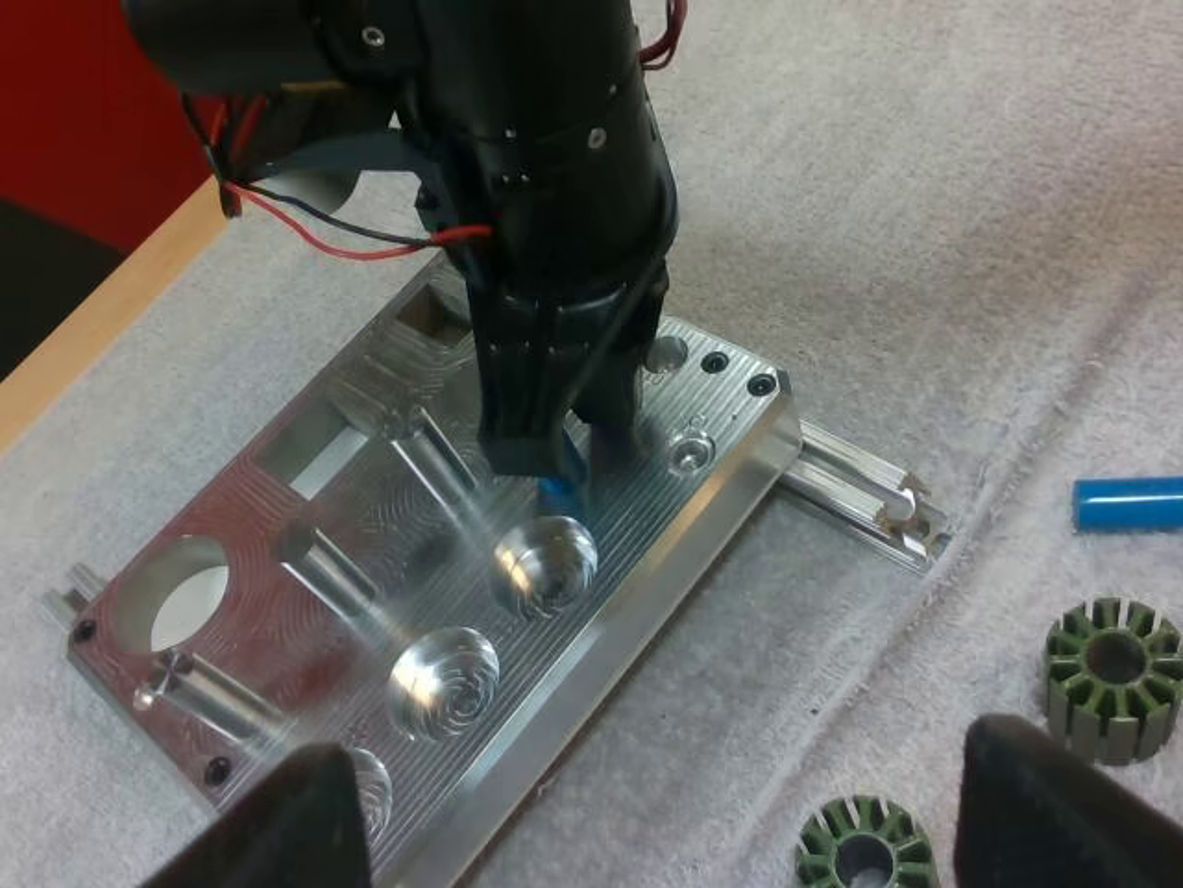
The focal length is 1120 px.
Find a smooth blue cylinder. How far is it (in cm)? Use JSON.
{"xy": [1106, 504], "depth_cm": 39.7}
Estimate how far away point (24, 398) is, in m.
0.63
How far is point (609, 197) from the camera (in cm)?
30.0
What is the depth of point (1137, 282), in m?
0.46
